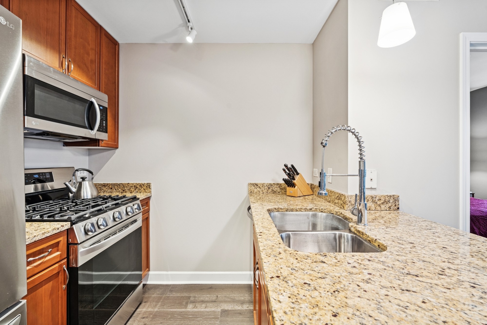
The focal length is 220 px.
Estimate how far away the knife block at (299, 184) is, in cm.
210.3
